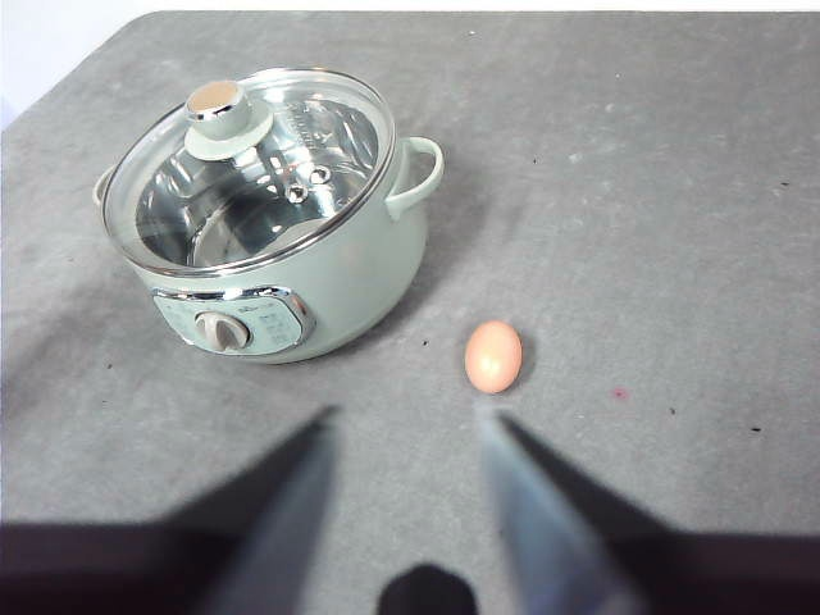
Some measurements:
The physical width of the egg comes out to four centimetres.
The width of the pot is twenty-three centimetres.
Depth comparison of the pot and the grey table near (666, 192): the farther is the grey table.
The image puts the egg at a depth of forty-two centimetres.
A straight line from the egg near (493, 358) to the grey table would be twenty-four centimetres long.
